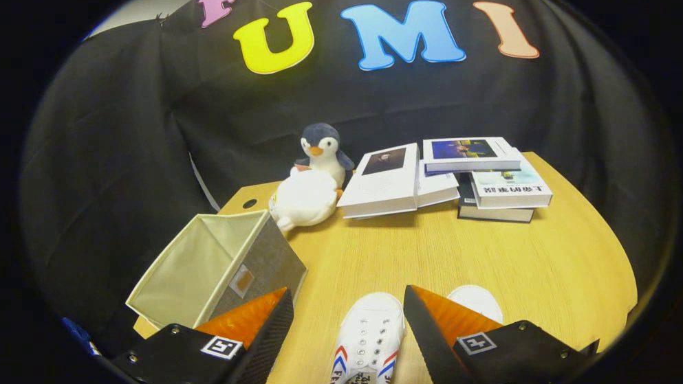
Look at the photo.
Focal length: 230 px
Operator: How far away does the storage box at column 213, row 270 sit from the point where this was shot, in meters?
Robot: 0.40 meters.
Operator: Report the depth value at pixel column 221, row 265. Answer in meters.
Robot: 0.42 meters.
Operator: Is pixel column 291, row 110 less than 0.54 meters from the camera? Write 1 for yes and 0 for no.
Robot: 0
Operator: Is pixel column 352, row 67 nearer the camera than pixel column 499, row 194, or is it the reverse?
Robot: Pixel column 499, row 194.
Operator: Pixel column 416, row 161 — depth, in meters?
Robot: 0.52 meters.
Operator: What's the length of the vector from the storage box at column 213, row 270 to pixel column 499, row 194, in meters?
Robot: 0.61 meters.
